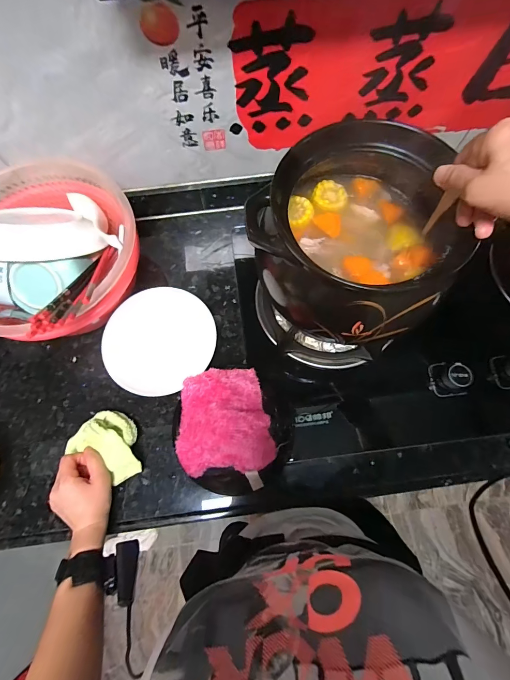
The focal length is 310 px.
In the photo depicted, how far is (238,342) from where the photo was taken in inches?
21.94

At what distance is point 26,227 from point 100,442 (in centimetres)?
32.5

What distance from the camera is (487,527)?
1.177 m

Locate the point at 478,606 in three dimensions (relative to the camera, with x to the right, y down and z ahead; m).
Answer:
(0.752, 0.896, 1.047)

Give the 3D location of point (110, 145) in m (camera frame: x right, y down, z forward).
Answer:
(-0.233, -0.315, 0.504)

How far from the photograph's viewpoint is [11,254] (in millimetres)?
435

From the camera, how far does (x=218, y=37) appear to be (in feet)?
1.272

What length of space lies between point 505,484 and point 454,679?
1.409 m

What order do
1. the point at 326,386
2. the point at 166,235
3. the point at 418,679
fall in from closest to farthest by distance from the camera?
1. the point at 418,679
2. the point at 166,235
3. the point at 326,386

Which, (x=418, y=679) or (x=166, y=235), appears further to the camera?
(x=166, y=235)

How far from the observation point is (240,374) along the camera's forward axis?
0.459 meters

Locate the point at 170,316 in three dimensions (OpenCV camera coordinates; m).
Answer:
(-0.138, -0.039, 0.510)

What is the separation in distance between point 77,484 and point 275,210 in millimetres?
443

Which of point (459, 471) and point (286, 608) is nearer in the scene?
point (286, 608)

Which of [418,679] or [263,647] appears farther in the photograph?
[263,647]

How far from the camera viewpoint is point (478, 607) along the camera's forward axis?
104.6 cm

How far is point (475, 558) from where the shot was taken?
1.097m

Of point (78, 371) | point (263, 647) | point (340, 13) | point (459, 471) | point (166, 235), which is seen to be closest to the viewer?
point (263, 647)

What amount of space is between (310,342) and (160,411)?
10.86 inches

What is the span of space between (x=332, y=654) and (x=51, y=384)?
543 mm

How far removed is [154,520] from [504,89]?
2.815ft

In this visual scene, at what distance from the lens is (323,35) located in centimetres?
40.2

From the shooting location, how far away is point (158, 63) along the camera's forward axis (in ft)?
1.341
